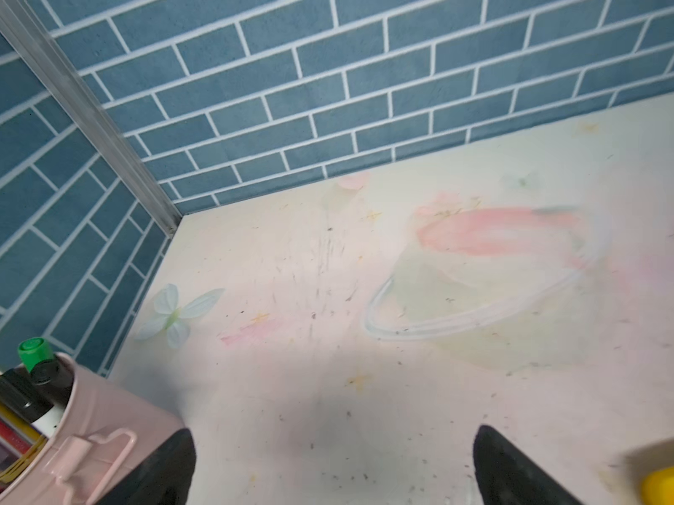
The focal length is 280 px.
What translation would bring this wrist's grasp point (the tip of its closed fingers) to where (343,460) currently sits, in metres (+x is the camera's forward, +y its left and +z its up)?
(0.118, -0.006, -0.094)

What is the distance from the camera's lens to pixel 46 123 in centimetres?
37.8

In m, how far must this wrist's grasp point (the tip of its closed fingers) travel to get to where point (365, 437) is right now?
0.15

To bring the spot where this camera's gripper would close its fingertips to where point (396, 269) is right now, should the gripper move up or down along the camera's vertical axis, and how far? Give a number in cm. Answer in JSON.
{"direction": "up", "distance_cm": 3.6}

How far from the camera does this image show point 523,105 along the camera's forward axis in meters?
0.47

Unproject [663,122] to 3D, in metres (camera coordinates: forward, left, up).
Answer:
(0.394, -0.433, 0.161)

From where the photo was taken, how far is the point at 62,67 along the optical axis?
0.40m

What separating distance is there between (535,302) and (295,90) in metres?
0.41

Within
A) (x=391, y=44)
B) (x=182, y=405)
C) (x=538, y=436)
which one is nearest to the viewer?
(x=538, y=436)

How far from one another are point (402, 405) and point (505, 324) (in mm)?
117

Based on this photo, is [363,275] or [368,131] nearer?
[363,275]

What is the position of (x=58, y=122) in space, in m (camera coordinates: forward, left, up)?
(0.396, 0.384, 0.168)

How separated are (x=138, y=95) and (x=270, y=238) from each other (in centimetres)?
28.7

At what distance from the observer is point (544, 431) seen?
0.20m

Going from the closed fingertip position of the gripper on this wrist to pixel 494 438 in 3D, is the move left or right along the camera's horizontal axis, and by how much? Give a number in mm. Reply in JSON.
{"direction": "right", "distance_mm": 47}

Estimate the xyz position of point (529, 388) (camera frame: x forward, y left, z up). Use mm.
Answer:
(217, -150, -100)

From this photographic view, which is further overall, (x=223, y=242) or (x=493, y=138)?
(x=493, y=138)

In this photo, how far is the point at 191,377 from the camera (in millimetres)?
289

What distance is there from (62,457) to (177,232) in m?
0.38

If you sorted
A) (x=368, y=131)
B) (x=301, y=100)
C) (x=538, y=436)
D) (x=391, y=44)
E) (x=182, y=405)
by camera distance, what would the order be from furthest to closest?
(x=368, y=131) → (x=301, y=100) → (x=391, y=44) → (x=182, y=405) → (x=538, y=436)

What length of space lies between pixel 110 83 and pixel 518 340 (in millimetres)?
604

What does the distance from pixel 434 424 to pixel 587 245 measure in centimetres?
23.4

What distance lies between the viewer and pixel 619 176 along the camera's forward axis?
1.134ft

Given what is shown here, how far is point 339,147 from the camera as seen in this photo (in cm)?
50.0

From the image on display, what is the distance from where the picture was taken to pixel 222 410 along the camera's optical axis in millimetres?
257

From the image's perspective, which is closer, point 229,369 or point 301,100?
point 229,369

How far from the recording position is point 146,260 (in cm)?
49.1
